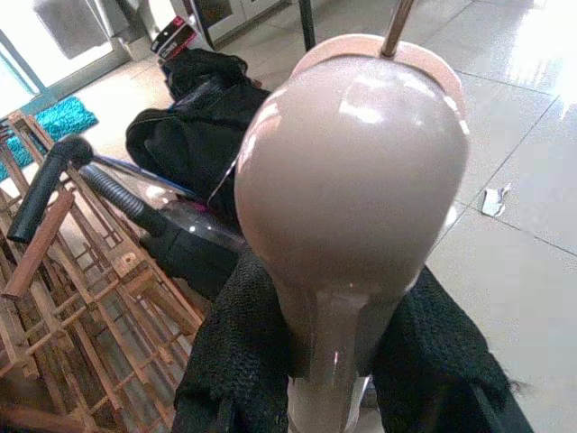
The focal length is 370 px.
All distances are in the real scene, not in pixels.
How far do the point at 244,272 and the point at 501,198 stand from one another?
95.9 centimetres

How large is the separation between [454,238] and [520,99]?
553 mm

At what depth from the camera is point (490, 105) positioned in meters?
1.082

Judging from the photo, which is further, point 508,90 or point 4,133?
point 508,90

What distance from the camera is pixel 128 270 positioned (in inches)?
16.14

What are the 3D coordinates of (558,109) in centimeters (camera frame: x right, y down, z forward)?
(75.0, -30.7, 102.6)

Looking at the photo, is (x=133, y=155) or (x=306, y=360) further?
(x=133, y=155)

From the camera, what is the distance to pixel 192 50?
1.069 m

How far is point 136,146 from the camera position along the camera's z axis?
30.49 inches

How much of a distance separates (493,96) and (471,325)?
4.101ft

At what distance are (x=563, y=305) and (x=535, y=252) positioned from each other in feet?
0.403

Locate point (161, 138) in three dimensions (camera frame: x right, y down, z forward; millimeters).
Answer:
(-265, -162, 743)

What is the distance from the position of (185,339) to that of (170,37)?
0.839 metres

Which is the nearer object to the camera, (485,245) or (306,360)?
(306,360)

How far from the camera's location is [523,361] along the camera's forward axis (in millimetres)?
662

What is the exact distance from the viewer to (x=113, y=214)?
546mm

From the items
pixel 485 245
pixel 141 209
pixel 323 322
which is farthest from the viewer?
pixel 485 245

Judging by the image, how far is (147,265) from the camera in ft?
1.426

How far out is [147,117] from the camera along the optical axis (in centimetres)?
78.2

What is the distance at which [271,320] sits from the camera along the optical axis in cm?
6.6

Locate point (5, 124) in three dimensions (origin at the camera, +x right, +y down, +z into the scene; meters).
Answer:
(-0.575, -0.188, 0.732)

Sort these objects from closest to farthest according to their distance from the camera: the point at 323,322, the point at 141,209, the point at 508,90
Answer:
the point at 323,322 < the point at 141,209 < the point at 508,90
